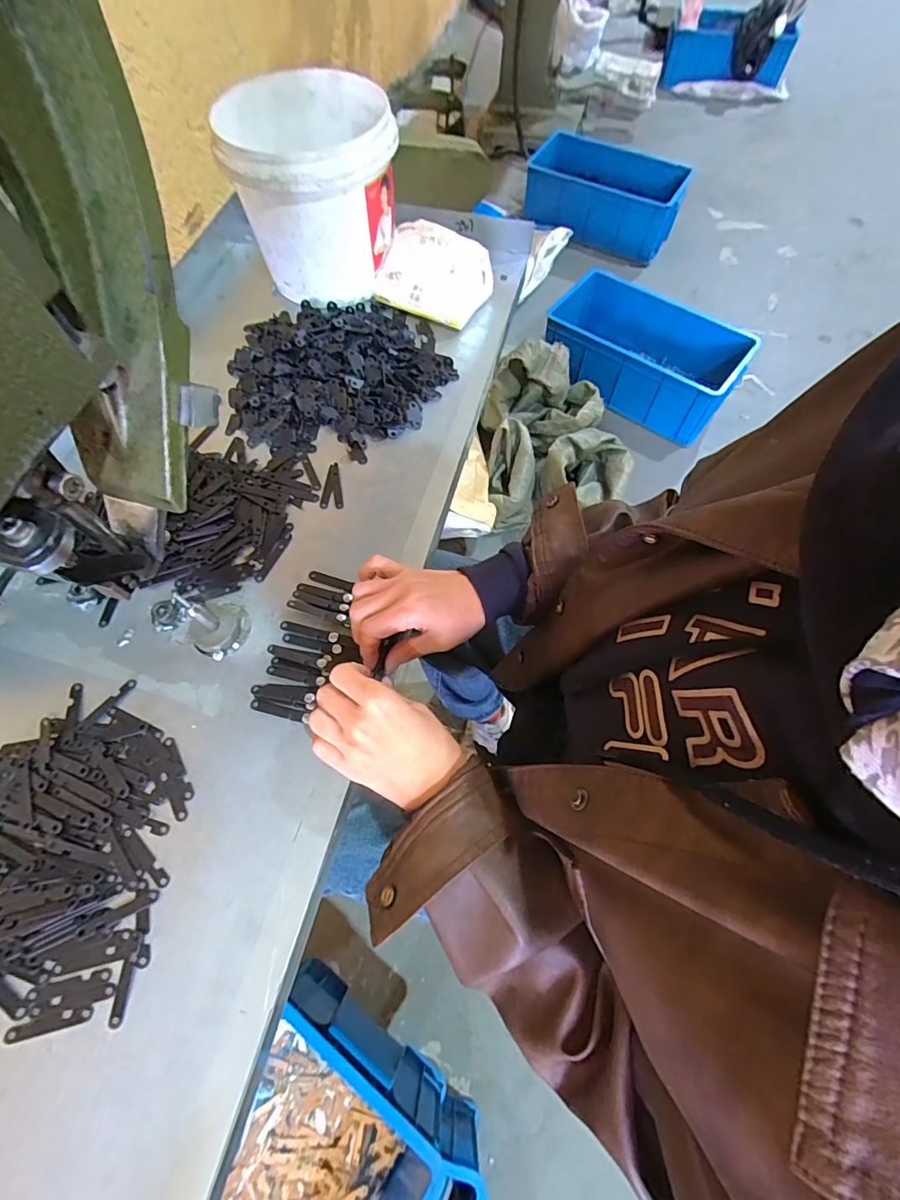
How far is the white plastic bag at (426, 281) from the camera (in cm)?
55.2
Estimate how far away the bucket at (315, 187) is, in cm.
54.9
